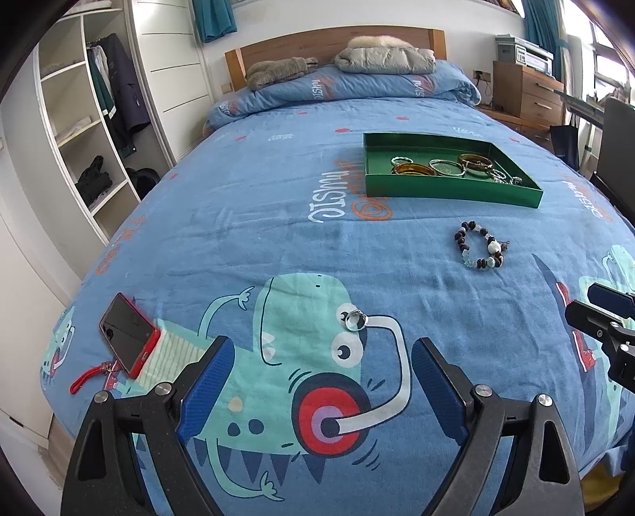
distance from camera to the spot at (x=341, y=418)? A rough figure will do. 163 millimetres
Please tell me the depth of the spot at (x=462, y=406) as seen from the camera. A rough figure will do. 62 millimetres
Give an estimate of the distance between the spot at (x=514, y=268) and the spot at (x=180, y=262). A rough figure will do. 431 millimetres
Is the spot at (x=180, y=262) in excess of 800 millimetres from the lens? no
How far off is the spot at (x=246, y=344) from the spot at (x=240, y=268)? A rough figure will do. 98 millimetres
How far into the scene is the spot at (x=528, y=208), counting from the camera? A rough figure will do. 276 millimetres
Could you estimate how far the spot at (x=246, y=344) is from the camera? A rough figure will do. 216 millimetres
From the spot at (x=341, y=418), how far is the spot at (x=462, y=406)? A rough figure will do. 126 millimetres
